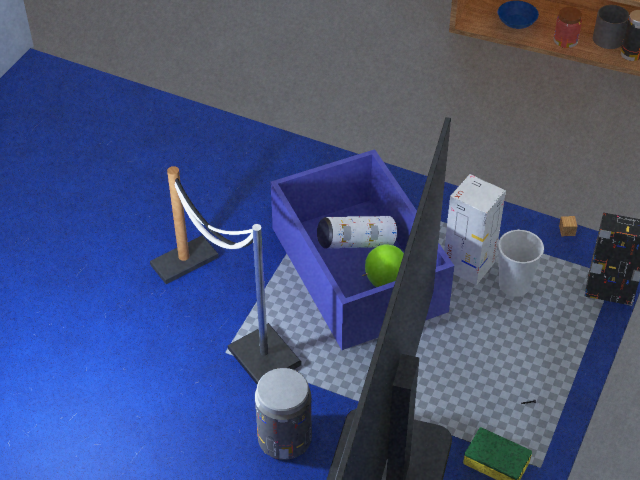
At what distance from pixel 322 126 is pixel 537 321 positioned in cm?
145.3

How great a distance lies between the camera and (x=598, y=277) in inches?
81.87

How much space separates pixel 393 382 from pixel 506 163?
175.3 centimetres

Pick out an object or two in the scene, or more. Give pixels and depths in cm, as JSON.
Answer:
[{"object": "block", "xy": [568, 226], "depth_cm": 220.2}, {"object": "jar", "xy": [283, 413], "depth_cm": 181.5}]

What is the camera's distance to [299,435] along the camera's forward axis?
6.121 feet

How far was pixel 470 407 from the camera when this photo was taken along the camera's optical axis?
6.465ft

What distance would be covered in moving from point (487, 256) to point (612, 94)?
5.098ft

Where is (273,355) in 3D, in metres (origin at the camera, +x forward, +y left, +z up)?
(2.022, 0.076, -0.189)

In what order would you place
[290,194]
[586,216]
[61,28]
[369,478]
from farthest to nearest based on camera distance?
1. [61,28]
2. [586,216]
3. [290,194]
4. [369,478]

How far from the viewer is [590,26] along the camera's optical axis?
3688 mm

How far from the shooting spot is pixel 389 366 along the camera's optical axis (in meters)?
1.587

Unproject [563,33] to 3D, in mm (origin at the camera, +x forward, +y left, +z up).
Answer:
(3579, -704, 597)

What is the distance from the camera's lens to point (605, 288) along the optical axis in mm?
2095

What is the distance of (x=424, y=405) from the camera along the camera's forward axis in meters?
1.973

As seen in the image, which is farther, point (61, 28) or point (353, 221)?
point (61, 28)

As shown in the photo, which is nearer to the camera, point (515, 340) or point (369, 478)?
point (369, 478)

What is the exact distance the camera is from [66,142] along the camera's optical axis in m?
2.388

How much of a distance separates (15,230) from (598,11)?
2024mm
